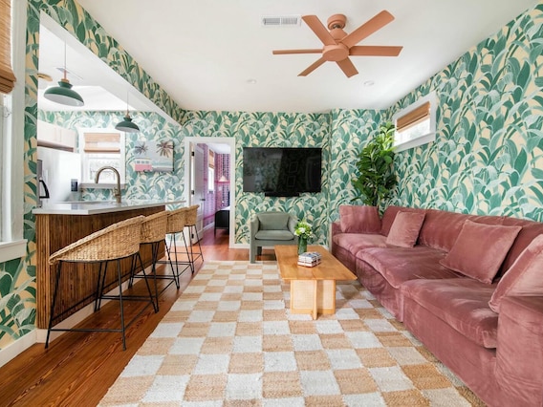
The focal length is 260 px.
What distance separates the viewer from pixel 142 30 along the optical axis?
253 centimetres

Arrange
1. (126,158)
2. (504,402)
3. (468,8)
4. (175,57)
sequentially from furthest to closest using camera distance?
1. (126,158)
2. (175,57)
3. (468,8)
4. (504,402)

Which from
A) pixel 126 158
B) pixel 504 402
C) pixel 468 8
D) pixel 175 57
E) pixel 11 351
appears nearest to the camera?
pixel 504 402

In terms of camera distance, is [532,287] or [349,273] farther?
[349,273]

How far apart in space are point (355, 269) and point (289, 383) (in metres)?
1.94

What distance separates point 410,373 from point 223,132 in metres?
4.62

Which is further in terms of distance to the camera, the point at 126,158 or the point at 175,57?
the point at 126,158

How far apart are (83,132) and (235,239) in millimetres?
3543

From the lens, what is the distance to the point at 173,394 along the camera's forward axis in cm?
137

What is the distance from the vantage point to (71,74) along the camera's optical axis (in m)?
3.26

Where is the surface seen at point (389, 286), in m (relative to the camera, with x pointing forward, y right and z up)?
(2.32, 1.04, -0.73)

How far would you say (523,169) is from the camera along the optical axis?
2.25m

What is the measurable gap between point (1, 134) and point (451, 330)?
116 inches

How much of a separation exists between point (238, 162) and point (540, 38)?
4134 millimetres

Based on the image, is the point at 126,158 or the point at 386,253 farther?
the point at 126,158

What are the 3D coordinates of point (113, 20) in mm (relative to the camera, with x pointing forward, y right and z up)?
(2415, -1479, 1710)

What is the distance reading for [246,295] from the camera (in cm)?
274

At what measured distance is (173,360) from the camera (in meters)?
1.65

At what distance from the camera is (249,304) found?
2.52m

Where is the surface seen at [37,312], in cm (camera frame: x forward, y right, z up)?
(182, -166, -78)

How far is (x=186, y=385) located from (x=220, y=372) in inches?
7.9

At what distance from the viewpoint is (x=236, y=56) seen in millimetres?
3016

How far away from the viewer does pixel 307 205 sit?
5.21m
